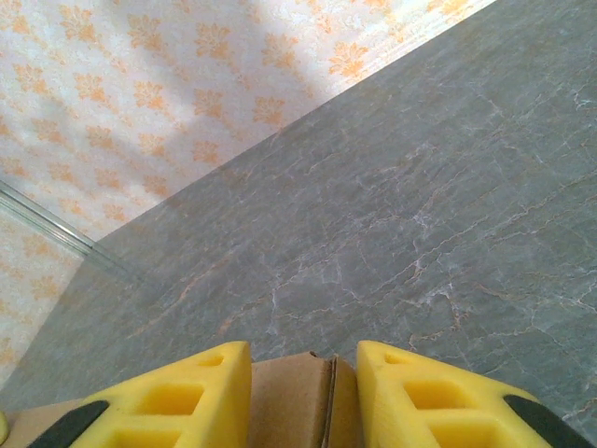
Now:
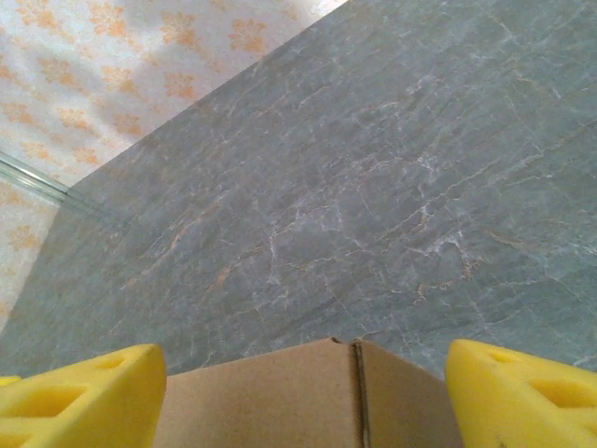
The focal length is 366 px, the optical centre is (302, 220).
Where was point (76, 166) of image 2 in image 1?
[105, 222]
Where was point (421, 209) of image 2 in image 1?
[414, 263]
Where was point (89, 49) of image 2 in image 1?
[129, 119]
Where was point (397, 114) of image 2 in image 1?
[397, 177]
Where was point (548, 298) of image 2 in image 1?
[535, 349]
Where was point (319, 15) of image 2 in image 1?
[332, 94]
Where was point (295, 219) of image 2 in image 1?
[297, 272]
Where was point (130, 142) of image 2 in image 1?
[155, 201]
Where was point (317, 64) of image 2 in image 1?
[328, 135]
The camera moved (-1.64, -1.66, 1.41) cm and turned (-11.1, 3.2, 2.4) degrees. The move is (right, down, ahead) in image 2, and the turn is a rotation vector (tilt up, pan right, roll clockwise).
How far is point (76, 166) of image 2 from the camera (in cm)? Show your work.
Match in image 1: (105, 222)
Lens distortion: small
Corrected for the turn = (105, 222) rotated by (11.1, -3.2, -2.4) degrees = (73, 158)
Shift in y = 158 - 166 = -8 px, too small to triangulate
Depth by eye ≈ 74.3 cm
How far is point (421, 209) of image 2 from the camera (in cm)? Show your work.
Match in image 1: (414, 263)
Lens distortion: small
Corrected for the turn = (414, 263) rotated by (11.1, -3.2, -2.4) degrees = (392, 188)
Shift in x = 392 - 421 = -29 px
Pixels from centre = 392 - 302 = 90 px
Depth = (focal length × move right - pixels from centre × move ahead) / shift = (366 × (-1.64) - 90 × 1.41) / (-29) = (-600.24 - 126.9) / (-29) = -727.14 / (-29) = 25.1 cm
